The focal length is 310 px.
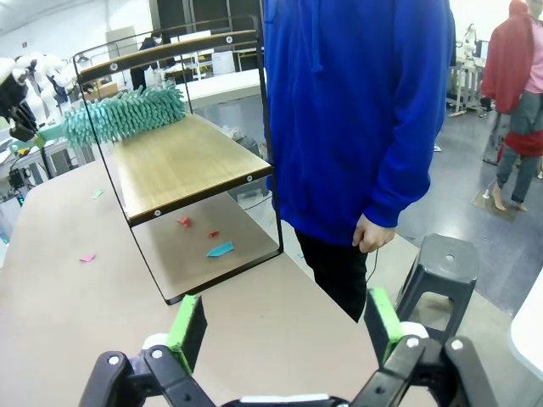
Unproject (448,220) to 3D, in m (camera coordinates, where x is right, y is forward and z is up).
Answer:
(1.136, 1.748, -0.063)

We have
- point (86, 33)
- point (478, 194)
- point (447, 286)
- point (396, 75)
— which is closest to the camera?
point (396, 75)

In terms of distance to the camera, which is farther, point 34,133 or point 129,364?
point 34,133

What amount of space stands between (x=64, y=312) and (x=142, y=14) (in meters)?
6.374

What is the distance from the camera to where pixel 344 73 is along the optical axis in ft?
1.563

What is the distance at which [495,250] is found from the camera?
1.457 meters

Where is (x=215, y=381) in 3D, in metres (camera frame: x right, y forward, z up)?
(-0.069, 0.328, -0.207)

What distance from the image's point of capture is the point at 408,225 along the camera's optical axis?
69.73 inches

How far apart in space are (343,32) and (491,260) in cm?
158.3

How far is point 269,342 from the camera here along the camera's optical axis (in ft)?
1.207

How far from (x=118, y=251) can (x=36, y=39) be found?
5879 millimetres

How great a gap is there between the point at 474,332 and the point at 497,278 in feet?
1.350

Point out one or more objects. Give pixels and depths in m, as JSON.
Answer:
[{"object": "person", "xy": [356, 110], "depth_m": 0.505}]

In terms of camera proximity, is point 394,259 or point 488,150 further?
point 488,150

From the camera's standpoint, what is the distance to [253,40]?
0.333 m

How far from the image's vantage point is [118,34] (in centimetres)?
467.7

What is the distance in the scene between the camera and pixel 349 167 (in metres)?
0.576

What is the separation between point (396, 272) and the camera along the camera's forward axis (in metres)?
1.493
